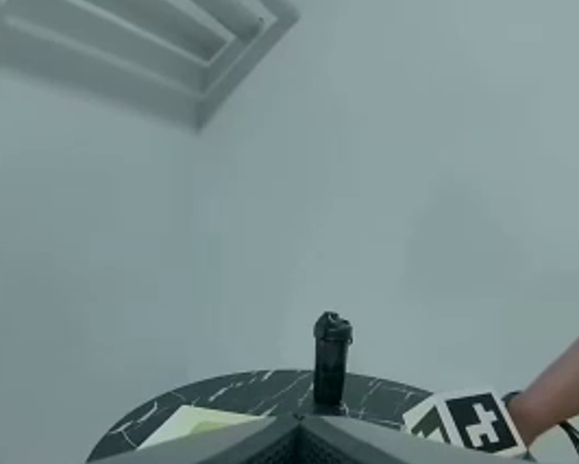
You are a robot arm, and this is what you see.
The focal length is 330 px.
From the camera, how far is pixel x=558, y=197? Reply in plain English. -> Close to 0.79 m.
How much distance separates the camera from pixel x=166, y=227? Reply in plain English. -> Estimated at 1.47 m.
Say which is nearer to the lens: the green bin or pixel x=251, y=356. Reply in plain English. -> I can't see the green bin here.
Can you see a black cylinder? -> yes
